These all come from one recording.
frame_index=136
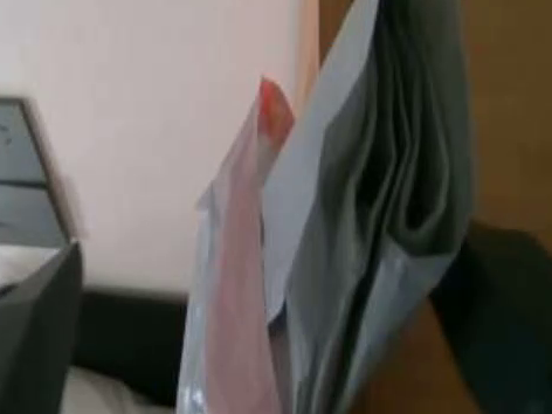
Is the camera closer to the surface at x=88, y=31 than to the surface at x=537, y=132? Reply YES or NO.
NO

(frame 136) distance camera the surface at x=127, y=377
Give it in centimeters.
About 66.5 centimetres

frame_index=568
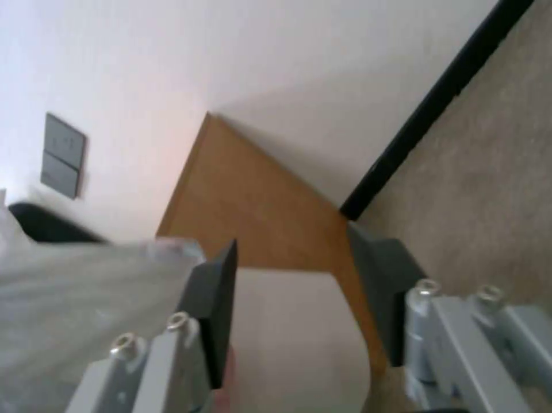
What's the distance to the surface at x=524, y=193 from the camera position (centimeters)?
About 40.4 centimetres

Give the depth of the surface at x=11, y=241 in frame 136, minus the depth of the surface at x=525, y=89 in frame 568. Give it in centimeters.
14.4 centimetres

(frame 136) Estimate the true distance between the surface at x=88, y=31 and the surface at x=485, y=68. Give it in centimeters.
About 30.6 centimetres

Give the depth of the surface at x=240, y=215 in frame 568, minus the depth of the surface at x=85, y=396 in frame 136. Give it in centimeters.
-13.4 centimetres

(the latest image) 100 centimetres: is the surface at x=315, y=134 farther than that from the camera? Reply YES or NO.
NO

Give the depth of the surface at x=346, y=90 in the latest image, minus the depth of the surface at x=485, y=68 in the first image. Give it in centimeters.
38.4 centimetres

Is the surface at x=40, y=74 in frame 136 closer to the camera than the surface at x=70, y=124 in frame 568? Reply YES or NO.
YES

